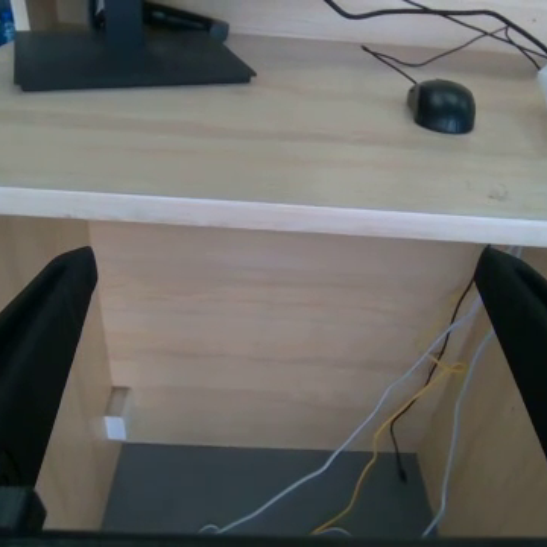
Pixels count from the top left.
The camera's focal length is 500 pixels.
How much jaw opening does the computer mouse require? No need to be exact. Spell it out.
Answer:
Five centimetres.
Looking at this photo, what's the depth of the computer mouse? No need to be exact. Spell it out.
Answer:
Forty-three centimetres.
